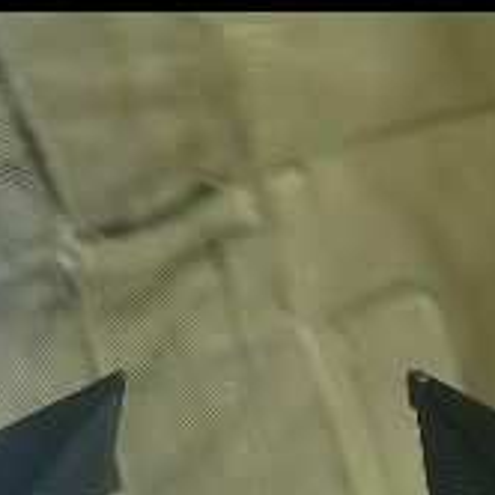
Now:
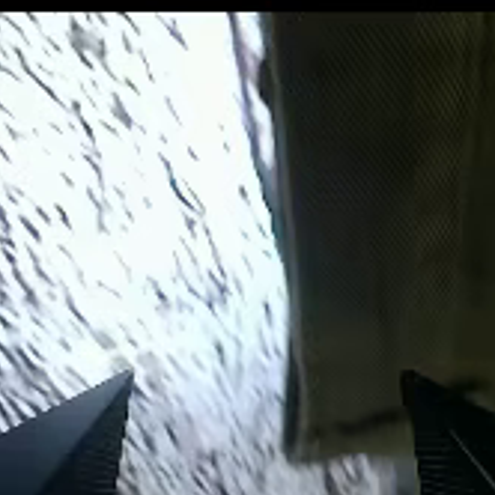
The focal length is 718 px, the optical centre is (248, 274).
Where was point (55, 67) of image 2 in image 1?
out of view
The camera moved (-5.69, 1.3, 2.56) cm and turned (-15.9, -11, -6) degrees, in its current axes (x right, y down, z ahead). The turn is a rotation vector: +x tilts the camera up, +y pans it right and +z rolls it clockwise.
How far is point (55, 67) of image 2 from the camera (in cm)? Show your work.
In image 1: out of view, so can't triangulate
Depth: about 16.3 cm
